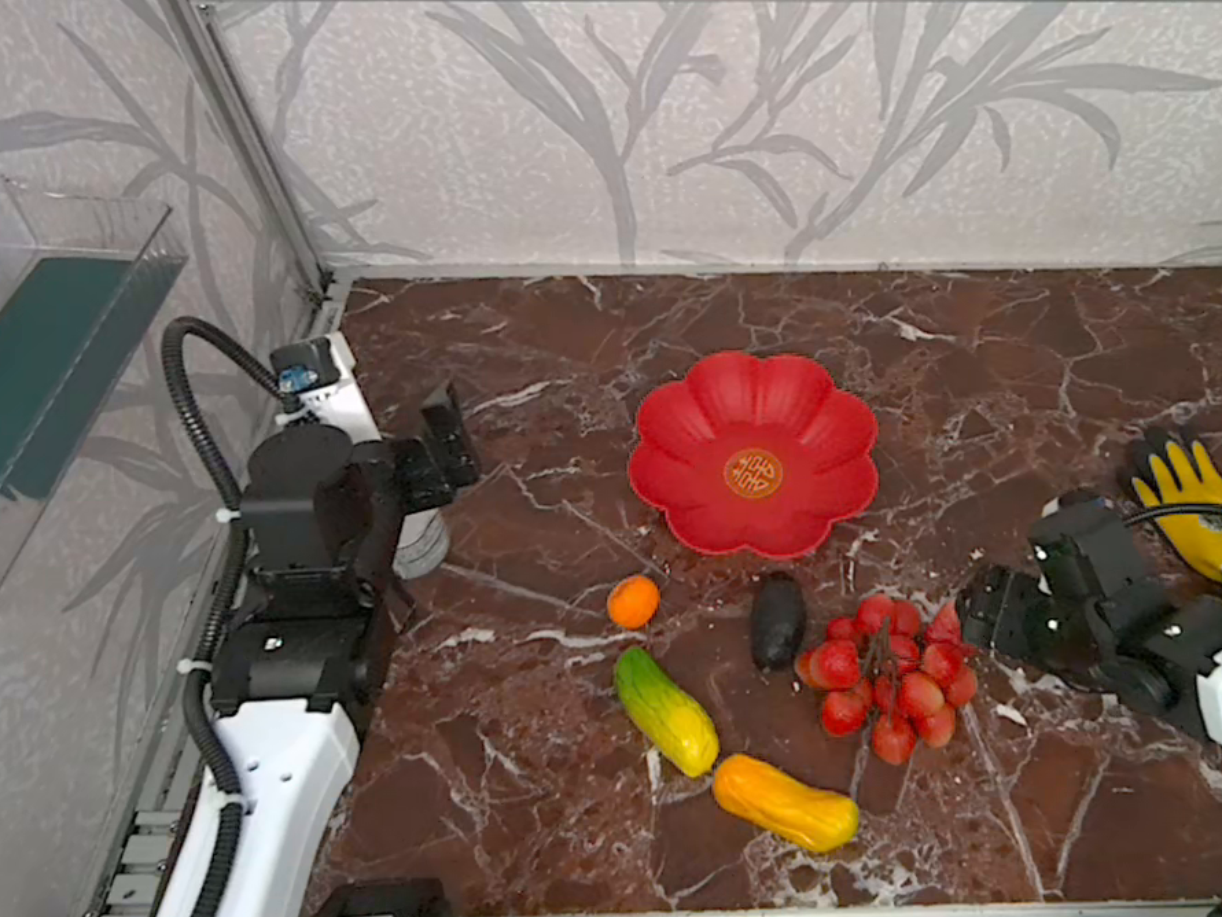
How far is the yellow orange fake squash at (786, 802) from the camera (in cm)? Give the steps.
Opposite edges: (713, 773), (858, 831)
Actual size ≈ 12.4 cm
Size in the image = √((858 - 713)² + (831 - 773)²) = 156 px
Focal length ≈ 1010 px
Distance = focal length × actual size / size in the image = 1010 × 12.4 / 156 = 80.3 cm
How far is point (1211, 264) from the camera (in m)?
1.28
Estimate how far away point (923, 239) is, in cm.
124.8
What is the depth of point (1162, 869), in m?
0.82
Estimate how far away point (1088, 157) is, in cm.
116.2
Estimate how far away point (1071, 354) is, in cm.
116.5
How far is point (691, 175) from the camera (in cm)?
117.7
